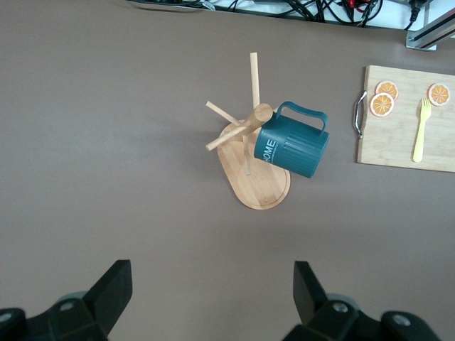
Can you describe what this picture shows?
A robot's open black gripper is over a grey-brown surface with a teal mug on a wooden peg stand, a light board with orange slices and a yellow fork, and some cables at the top edge.

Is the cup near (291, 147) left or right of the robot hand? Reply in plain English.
Measured against the claw, the cup near (291, 147) lies right.

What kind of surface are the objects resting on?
They are resting on a plain, smooth grey-brown surface.

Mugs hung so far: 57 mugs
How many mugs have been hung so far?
So far, 57 mugs have been hung.

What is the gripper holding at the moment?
The gripper isn't holding anything; its two black fingers are apart and empty.

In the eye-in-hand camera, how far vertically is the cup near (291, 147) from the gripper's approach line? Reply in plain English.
Aligning the fingers with the cup near (291, 147), as seen in the wrist camera, takes a vertical move of 0.079 meters up.

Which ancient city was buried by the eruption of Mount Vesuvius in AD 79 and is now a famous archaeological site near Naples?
Pompeii was buried by that eruption.

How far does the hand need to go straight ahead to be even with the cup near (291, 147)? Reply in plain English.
Along where the gripper points, the separation between its tips and the cup near (291, 147) is 0.251 meters.

